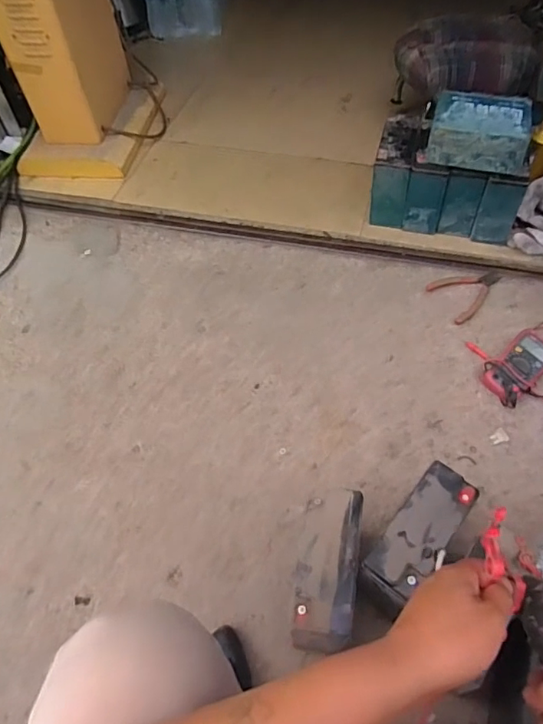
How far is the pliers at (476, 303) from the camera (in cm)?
102.3
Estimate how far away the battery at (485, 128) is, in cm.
98.1
